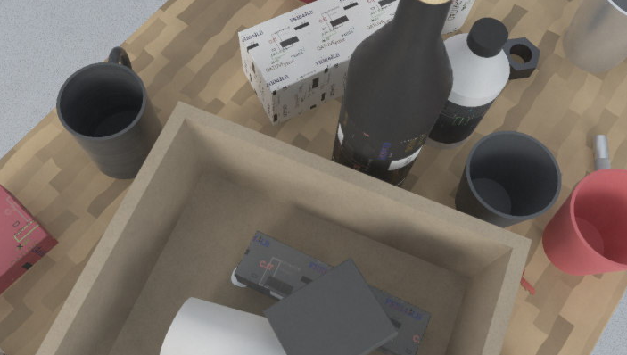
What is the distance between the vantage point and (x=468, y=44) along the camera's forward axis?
0.481m

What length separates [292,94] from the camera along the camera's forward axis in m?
0.568

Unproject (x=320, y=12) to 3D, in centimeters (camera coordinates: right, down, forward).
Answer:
(0.7, -16.2, 57.7)

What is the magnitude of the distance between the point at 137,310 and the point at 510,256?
1.072ft

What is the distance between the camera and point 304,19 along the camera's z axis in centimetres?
57.3

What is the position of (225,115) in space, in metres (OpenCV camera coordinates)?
(-0.092, -0.065, 0.611)

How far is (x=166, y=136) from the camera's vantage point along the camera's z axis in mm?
468

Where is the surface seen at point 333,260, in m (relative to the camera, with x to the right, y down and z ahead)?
(0.019, 0.078, 0.557)

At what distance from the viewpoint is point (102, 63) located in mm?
521

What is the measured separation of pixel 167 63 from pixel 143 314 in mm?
266

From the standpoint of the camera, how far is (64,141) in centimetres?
59.2

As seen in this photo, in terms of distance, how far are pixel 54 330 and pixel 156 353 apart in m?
0.127

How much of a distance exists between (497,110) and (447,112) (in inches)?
4.51

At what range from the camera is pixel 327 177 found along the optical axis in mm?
468

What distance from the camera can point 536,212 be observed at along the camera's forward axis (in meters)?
0.503

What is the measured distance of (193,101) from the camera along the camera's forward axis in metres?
0.615
